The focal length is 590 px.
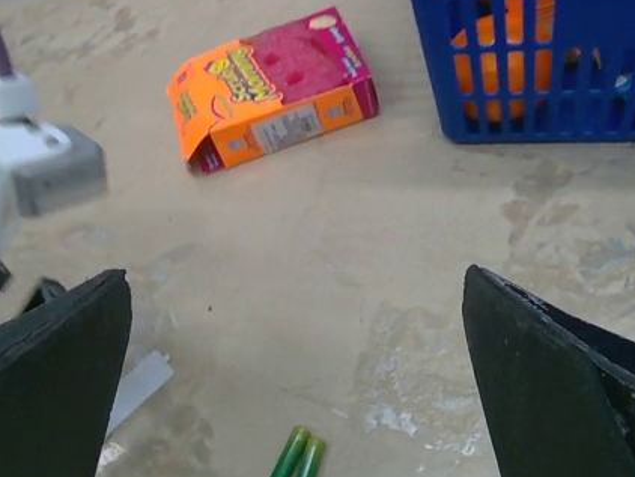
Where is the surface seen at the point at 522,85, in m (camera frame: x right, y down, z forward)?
(0.131, -0.098, 0.377)

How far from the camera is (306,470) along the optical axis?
329 millimetres

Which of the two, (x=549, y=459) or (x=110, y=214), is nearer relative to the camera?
(x=549, y=459)

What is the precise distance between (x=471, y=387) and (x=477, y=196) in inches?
5.32

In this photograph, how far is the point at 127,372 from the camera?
1.295 feet

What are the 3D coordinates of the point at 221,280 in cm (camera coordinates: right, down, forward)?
(-6.8, 2.9, 41.9)

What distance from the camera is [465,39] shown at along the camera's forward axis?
0.350 m

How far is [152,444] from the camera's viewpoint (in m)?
0.364

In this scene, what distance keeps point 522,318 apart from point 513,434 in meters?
0.024

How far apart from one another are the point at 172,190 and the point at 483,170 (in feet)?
0.796

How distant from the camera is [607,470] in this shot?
81mm

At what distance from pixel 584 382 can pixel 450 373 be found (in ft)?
0.891

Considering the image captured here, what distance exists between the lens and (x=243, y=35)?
0.572 m

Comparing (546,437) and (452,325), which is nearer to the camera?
(546,437)

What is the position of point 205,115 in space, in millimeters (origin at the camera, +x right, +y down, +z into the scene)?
(-87, -96, 454)

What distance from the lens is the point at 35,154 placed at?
0.245 metres

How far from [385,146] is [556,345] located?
1.206 feet

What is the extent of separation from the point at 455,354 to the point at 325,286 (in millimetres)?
95

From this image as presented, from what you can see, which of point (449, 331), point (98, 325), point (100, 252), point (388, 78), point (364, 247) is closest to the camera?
point (98, 325)

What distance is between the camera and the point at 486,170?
0.421 metres

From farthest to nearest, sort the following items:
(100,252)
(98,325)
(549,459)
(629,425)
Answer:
(100,252) → (98,325) → (549,459) → (629,425)

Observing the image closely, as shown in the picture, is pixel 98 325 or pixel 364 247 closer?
pixel 98 325

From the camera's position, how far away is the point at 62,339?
0.106 meters
